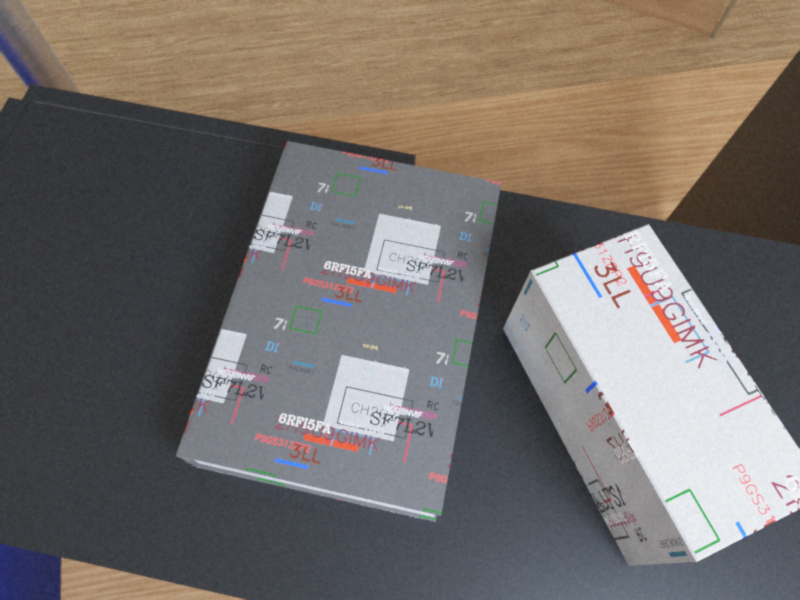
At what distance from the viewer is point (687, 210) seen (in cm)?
73.7

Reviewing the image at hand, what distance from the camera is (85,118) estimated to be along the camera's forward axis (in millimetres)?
409

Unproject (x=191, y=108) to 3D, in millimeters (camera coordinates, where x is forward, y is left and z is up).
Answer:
(1720, 558, 512)

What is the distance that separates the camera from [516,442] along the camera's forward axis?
33.3 centimetres

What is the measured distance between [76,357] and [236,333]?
0.319ft

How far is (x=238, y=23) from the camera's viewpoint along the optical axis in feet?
6.05

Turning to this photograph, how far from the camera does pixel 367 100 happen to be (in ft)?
5.72

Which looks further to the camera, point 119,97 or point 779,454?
point 119,97

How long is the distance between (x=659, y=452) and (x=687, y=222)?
1.746ft

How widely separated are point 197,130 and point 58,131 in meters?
0.09

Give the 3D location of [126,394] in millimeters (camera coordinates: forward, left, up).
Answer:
(338, 144, -50)

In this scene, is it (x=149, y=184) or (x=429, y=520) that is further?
(x=149, y=184)

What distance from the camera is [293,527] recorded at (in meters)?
0.31

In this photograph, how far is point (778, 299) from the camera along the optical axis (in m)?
0.37

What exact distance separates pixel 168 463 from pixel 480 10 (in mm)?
1855

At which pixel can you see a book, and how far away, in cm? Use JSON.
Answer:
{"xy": [349, 333], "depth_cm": 32.1}

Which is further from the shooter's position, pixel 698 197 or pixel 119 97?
pixel 119 97

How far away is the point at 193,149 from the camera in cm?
40.1
